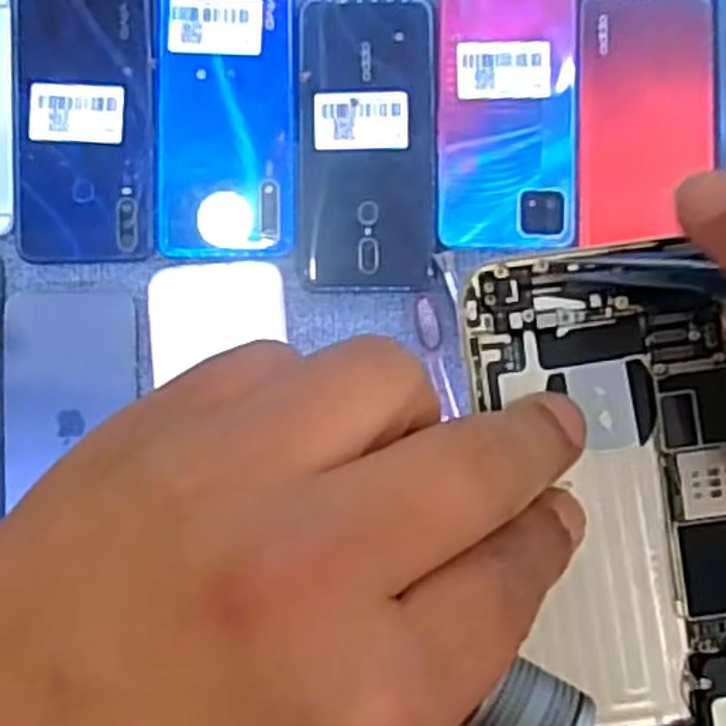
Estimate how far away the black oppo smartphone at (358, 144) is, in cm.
48.8
